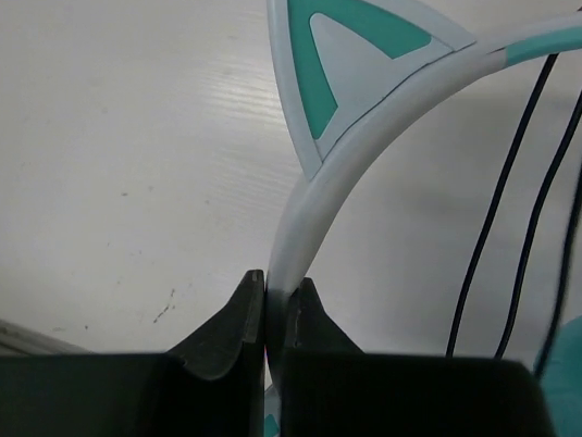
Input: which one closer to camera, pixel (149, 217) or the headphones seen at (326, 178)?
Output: The headphones seen at (326, 178)
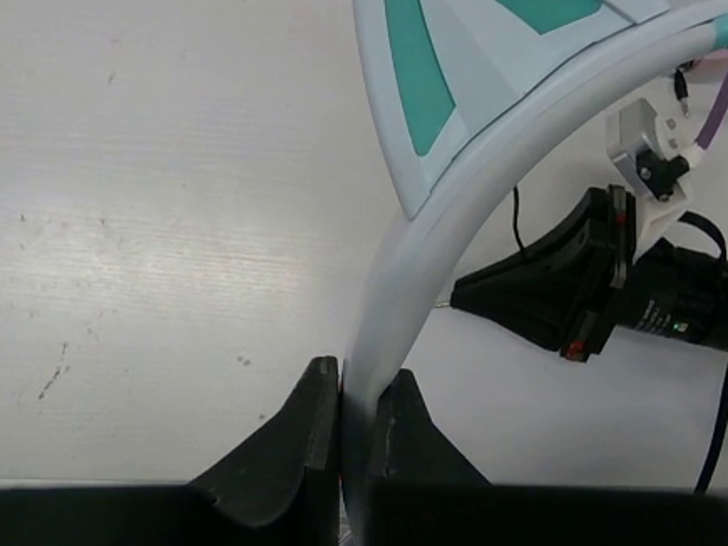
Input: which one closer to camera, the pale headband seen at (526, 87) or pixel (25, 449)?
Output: The pale headband seen at (526, 87)
